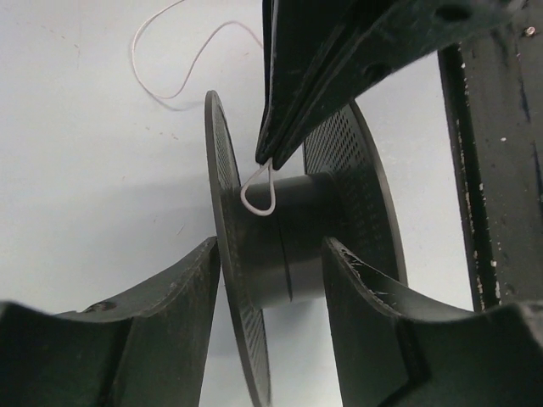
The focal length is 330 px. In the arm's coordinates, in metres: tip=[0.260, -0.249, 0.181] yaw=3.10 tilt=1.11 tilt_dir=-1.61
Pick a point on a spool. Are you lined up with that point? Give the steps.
Spool: at (342, 199)
Spot straight below the gripper: (272, 252)
Offset right in the image ≈ 0.041 m
Offset up in the image ≈ 0.030 m
Image right, in the arm's axes = (cos(yaw), sin(yaw)) = (cos(3.10), sin(3.10)) = (-0.999, 0.042)
Image up, in the arm's axes = (-sin(yaw), cos(yaw)) = (-0.042, -0.999)
Move = offset right × image right + offset up × image up = 0.041 × (-0.999, 0.042) + 0.030 × (-0.042, -0.999) = (-0.042, -0.028) m
Target = tip + move = (0.260, -0.249) + (-0.042, -0.028) = (0.218, -0.277) m
Length of the move = √((-0.042)² + (-0.028)²) = 0.050 m
Lined up (within 0.02 m)? 0.050 ≥ 0.02, so no
